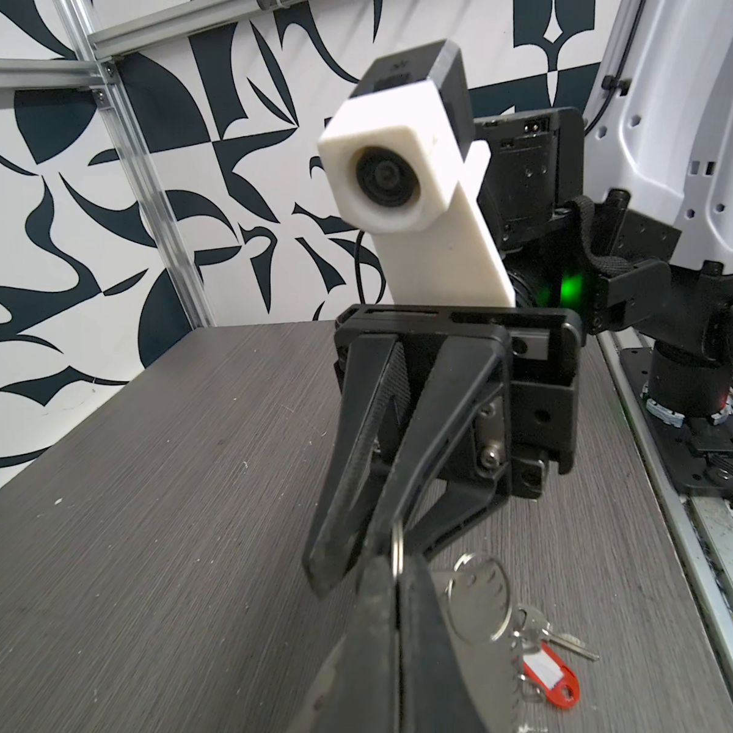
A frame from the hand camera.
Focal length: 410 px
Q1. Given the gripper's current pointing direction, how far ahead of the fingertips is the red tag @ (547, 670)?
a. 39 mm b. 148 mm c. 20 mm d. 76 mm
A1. d

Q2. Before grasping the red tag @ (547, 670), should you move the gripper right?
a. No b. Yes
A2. b

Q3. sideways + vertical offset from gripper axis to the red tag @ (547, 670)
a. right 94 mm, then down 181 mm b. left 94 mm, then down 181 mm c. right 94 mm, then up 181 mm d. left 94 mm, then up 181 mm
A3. a

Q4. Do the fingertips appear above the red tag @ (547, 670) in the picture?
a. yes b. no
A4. a

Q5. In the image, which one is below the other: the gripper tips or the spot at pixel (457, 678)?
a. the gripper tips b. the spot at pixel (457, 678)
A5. b

